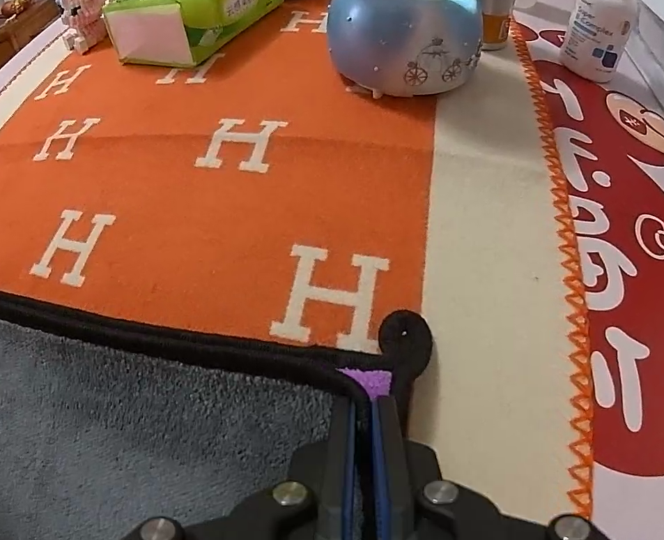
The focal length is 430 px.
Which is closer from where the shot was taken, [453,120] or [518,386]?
[518,386]

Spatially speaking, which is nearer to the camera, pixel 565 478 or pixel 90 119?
pixel 565 478

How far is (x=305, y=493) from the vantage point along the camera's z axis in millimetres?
75

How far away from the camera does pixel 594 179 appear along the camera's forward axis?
0.22 m

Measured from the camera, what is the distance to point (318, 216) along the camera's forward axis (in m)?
0.20

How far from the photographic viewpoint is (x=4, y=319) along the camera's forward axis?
0.562 ft

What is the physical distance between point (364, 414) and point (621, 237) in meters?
0.17

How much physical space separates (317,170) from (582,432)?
0.581 feet

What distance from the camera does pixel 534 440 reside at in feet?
0.46

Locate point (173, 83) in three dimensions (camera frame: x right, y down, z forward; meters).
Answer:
(-0.121, -0.142, 0.286)

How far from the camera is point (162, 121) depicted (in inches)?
10.15

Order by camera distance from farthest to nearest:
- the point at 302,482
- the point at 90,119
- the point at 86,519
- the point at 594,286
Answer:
the point at 90,119
the point at 594,286
the point at 86,519
the point at 302,482

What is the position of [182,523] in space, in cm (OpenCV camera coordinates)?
(-5.4, 8.7, 12.4)

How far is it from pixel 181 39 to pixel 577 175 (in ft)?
0.94

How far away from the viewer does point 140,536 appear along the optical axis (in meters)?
0.06

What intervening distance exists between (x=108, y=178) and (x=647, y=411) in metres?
0.31

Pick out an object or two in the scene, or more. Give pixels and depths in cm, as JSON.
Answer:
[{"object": "tissue pack", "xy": [193, 9], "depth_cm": 25.9}]

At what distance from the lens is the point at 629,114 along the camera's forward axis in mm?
258
